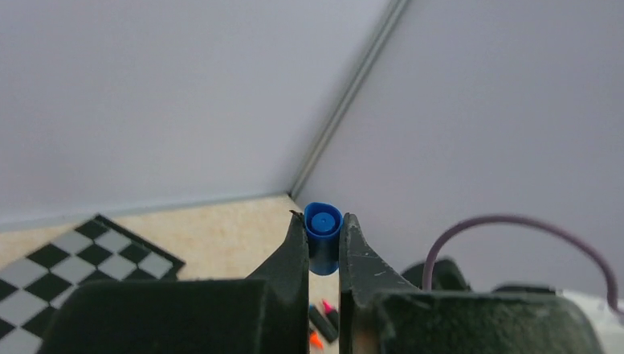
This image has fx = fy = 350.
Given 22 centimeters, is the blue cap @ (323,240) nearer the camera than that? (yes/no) Yes.
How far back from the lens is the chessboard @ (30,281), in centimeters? 42 centimeters.
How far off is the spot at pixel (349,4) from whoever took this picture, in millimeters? 715 millimeters, roughly.
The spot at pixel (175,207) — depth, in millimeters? Its depth is about 713 millimeters.
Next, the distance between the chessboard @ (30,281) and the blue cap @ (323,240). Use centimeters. Around 46 centimeters, point to point.
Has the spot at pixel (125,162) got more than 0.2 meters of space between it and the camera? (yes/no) Yes.
